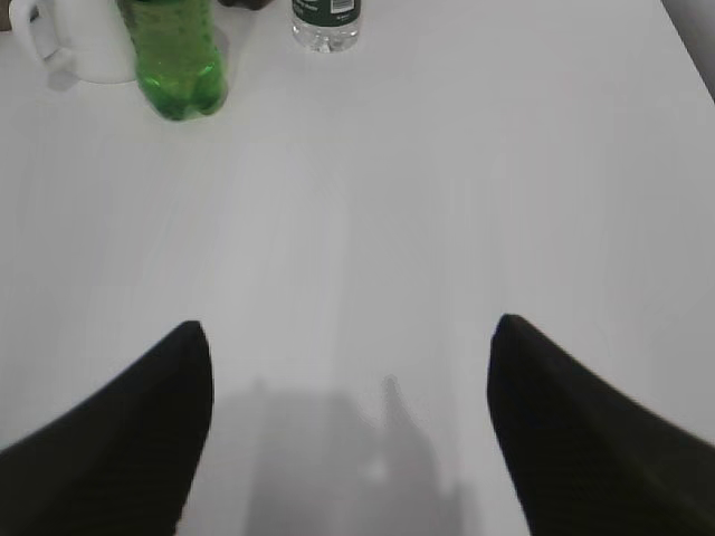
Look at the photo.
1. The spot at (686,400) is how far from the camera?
Approximately 31.3 cm.
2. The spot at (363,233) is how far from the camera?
Approximately 36.1 cm.
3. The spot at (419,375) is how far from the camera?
Approximately 31.1 cm.
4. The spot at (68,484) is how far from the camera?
Approximately 6.5 cm.
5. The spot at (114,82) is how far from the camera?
Approximately 41.7 cm.
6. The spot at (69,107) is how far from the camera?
Approximately 40.6 cm.
